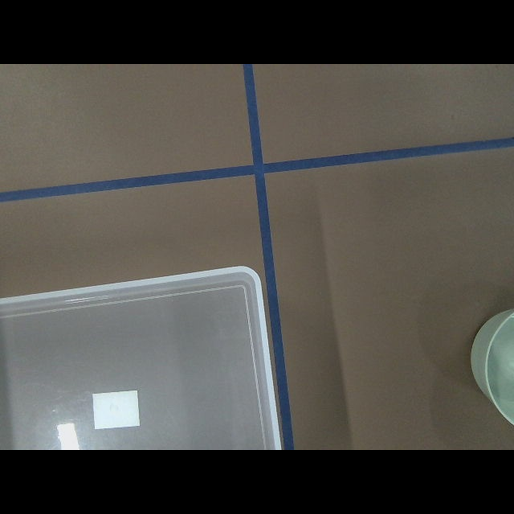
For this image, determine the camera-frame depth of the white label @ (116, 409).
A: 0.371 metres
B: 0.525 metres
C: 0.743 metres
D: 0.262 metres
A
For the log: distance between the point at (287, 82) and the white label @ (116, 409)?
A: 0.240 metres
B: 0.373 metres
B
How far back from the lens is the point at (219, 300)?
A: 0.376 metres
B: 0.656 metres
A
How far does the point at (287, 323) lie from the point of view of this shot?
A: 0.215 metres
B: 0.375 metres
B
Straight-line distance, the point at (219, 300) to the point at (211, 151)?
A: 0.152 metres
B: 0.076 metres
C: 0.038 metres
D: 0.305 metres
A
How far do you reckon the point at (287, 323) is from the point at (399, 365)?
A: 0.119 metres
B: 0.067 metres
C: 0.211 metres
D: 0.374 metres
A
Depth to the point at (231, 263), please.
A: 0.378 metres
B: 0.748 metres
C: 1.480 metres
A
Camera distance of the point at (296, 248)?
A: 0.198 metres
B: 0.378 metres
B
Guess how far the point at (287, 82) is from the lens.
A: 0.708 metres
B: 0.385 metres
B
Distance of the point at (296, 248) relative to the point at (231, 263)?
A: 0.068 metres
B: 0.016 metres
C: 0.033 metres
A
